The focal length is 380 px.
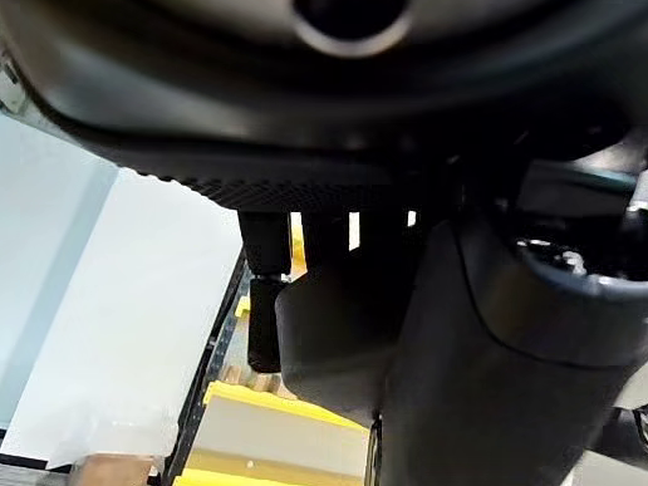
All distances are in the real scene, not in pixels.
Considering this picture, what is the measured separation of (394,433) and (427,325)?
1.10 inches

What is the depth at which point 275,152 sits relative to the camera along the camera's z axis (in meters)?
0.065

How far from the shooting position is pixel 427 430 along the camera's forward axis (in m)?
0.071

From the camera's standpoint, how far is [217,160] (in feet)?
0.222

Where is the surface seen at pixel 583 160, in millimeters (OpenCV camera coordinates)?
(41, -13, 59)

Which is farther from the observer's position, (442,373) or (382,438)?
(382,438)

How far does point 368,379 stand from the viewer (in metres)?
0.090

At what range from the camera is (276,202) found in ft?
0.277

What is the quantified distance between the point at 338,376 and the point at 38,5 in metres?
0.084

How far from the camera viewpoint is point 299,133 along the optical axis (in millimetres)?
62

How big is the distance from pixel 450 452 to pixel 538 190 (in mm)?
52

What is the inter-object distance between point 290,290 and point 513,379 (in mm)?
66

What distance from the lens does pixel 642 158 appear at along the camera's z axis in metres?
0.063

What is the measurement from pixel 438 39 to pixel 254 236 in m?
0.096

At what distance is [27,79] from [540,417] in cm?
9.9

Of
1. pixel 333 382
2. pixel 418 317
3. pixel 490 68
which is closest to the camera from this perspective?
pixel 490 68

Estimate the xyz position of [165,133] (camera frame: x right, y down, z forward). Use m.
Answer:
(-0.025, -0.017, 0.066)

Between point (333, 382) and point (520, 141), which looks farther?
point (333, 382)

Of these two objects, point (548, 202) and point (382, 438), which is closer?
point (548, 202)

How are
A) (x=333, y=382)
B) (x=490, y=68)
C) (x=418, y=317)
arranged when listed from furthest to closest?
(x=333, y=382), (x=418, y=317), (x=490, y=68)

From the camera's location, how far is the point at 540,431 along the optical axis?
0.063 meters

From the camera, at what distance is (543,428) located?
63 mm

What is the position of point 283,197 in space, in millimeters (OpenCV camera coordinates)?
(-8, -9, 82)
